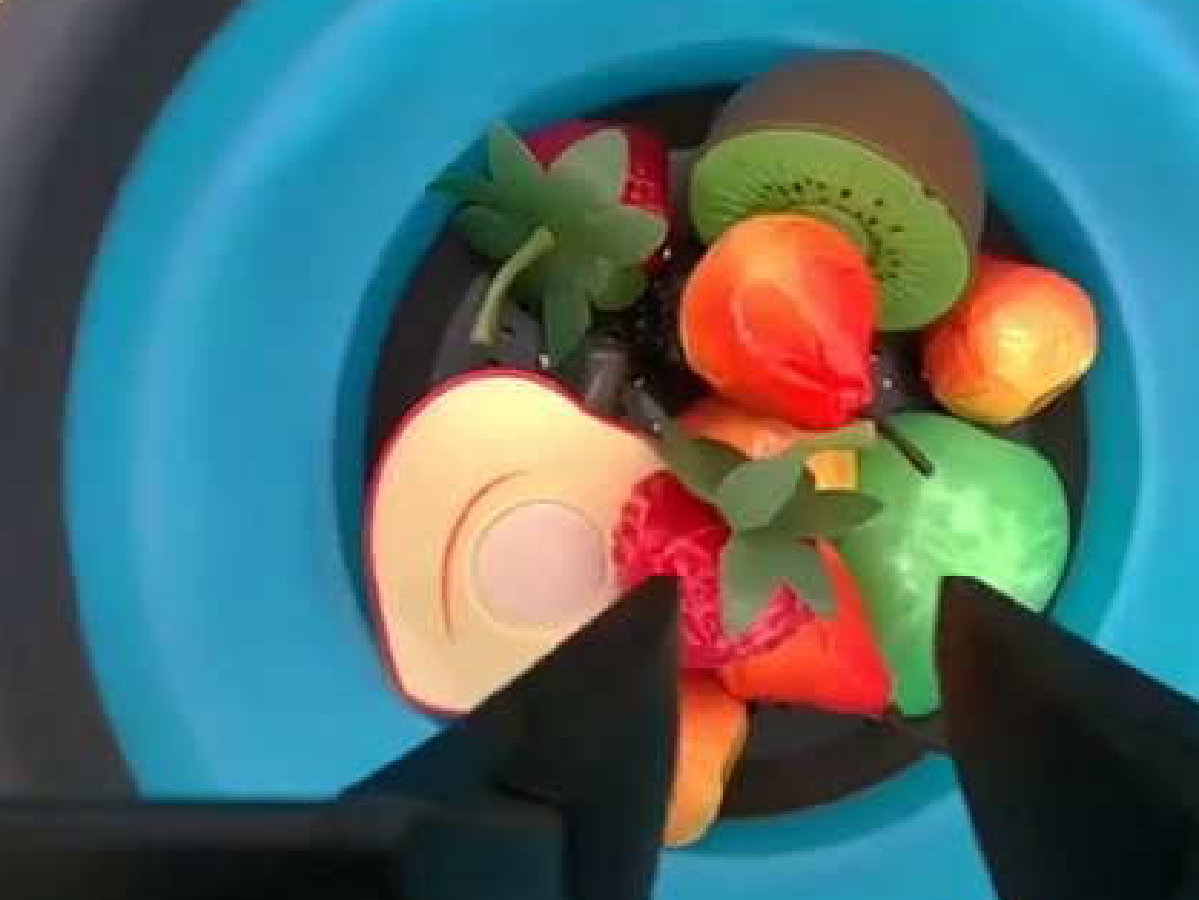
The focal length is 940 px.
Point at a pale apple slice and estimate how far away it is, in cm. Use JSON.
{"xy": [509, 468], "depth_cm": 14.7}
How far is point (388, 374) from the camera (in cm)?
16.2
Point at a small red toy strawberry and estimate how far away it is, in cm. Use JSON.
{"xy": [566, 216], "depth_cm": 14.9}
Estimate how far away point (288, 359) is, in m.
0.136
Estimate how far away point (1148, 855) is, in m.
0.062
